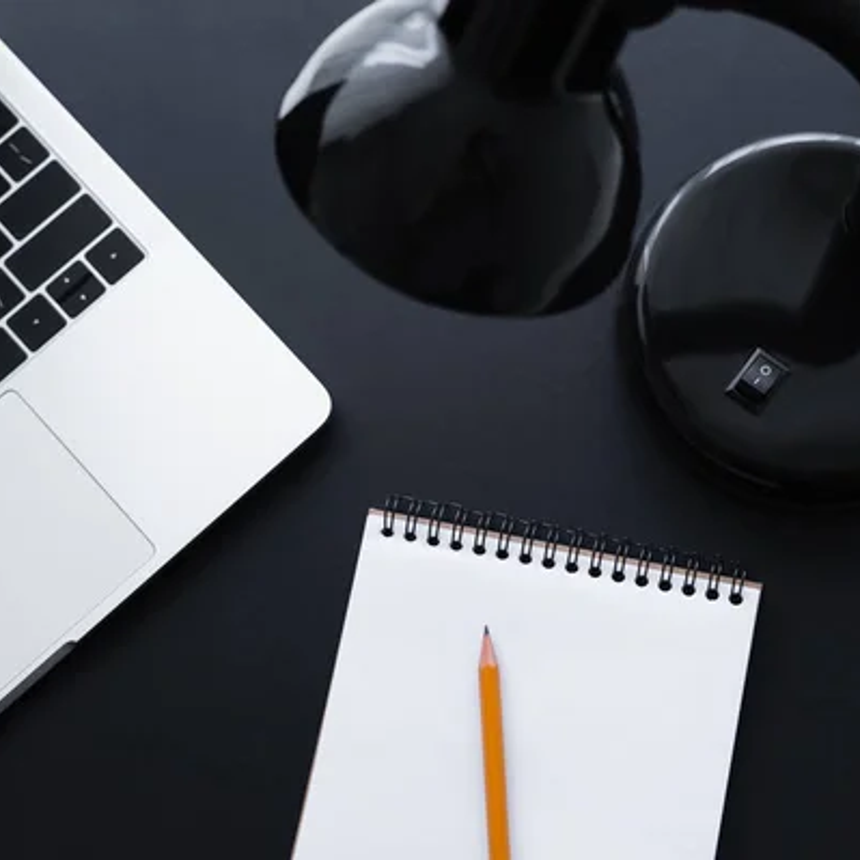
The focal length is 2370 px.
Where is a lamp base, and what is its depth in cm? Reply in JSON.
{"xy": [817, 326], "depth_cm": 84.8}
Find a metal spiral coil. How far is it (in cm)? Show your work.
Pixel: (563, 548)
Opposite edges: (382, 514), (744, 587)
Size in the image = √((744 − 382)² + (587 − 514)²) = 369 px
True size ≈ 13.8 cm
Distance = focal length × true size / size in the image = 2370 × 13.8 / 369 = 88.6 cm
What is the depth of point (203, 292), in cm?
89.5
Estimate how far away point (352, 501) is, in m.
0.896
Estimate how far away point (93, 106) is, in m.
0.935
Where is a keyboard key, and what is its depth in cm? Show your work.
Pixel: (59, 242)
Opposite edges: (18, 279), (100, 207)
Size in the image = √((100 − 18)² + (279 − 207)²) = 109 px
True size ≈ 4.1 cm
Distance = focal length × true size / size in the image = 2370 × 4.1 / 109 = 89.1 cm
